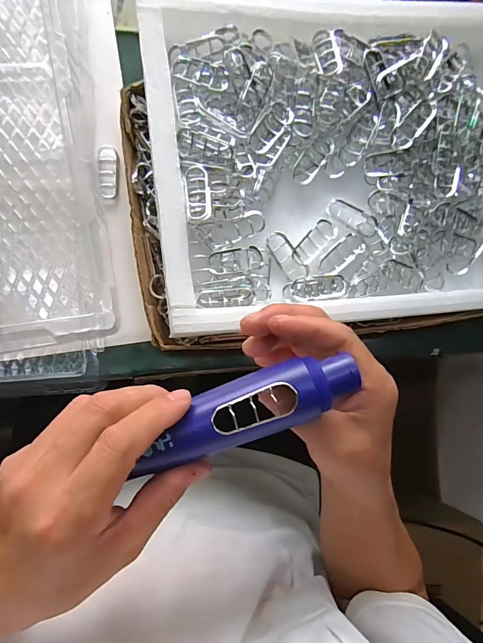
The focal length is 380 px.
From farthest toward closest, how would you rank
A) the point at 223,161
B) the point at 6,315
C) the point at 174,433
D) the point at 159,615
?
the point at 223,161 > the point at 6,315 > the point at 159,615 > the point at 174,433

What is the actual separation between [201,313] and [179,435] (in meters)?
0.131

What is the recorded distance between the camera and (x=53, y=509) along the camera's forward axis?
161 mm

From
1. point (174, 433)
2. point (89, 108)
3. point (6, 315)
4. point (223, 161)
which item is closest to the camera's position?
point (174, 433)

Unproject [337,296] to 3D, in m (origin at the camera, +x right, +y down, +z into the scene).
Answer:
(0.089, -0.020, 0.361)

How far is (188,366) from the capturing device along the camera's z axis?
383 millimetres

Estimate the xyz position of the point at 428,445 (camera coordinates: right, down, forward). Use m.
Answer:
(0.391, 0.264, 0.774)

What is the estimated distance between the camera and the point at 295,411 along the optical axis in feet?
0.688

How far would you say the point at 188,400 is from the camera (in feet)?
0.685

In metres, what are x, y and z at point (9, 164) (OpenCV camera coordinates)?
(-0.187, -0.123, 0.320)

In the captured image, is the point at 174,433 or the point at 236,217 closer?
the point at 174,433

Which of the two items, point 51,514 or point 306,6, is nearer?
point 51,514

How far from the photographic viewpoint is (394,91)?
1.262 feet

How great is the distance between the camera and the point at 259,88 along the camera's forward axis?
14.31 inches

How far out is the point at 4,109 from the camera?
330 millimetres

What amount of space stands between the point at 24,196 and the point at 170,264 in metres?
0.129

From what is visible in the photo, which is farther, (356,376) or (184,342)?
(184,342)

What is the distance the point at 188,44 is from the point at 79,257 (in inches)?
7.81

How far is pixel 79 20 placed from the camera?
0.403 m

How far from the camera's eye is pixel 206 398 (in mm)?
217

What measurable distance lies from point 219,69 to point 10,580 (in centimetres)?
39.4

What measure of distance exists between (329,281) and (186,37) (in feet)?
0.784

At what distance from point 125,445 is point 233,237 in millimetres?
224
